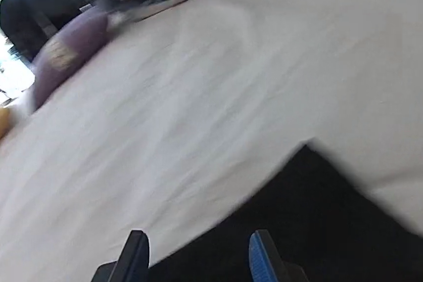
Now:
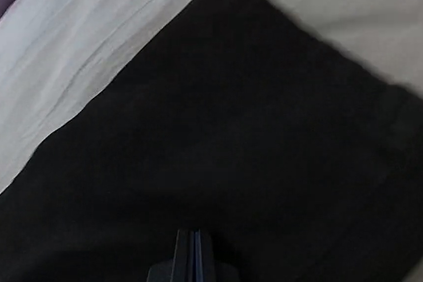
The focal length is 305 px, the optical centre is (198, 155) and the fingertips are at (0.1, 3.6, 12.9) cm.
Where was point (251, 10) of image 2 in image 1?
[324, 176]
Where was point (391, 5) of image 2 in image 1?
[419, 158]
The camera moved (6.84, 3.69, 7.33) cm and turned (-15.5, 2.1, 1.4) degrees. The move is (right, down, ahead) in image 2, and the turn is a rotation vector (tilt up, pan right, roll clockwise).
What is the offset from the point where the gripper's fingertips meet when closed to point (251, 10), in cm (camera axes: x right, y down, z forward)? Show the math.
In image 1: (324, 176)
Lens distortion: too large to triangulate
Depth ≈ 16.3 cm
Right of the camera ≈ 3.1 cm
Down from the camera ≈ -8.6 cm
From the fingertips = (right, down, depth) − fingertips = (3.1, -8.6, 16.3) − (0.1, 3.6, 12.9) = (3.0, -12.2, 3.4) cm
Between the fingers? no
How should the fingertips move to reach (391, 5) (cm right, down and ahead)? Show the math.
In image 1: (419, 158)
Lens distortion: too large to triangulate
Depth ≈ 15.7 cm
Right of the camera ≈ 13.0 cm
Down from the camera ≈ -10.1 cm
From the fingertips = (right, down, depth) − fingertips = (13.0, -10.1, 15.7) − (0.1, 3.6, 12.9) = (12.9, -13.7, 2.8) cm
Between the fingers? no
